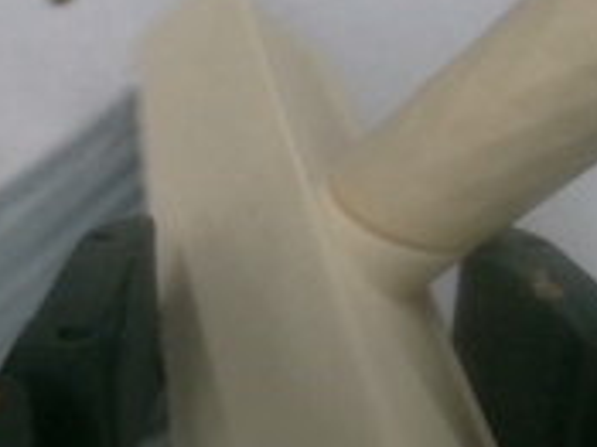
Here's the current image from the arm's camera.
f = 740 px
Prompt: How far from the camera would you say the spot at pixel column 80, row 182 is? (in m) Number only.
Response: 0.178

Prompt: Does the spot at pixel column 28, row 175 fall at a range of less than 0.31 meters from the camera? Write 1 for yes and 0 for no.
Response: 1

